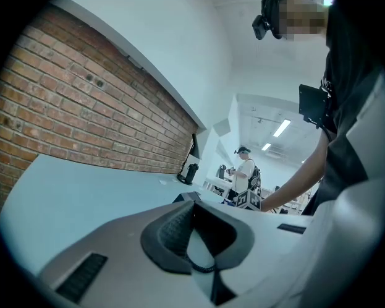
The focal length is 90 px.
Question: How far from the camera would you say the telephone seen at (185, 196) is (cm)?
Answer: about 36.8 centimeters

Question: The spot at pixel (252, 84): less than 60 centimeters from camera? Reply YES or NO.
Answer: NO

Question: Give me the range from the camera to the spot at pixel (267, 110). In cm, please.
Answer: about 239.7 centimeters

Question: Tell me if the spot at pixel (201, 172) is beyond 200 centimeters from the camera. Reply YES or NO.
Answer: NO

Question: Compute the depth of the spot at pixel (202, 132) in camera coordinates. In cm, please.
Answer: about 118.7 centimeters

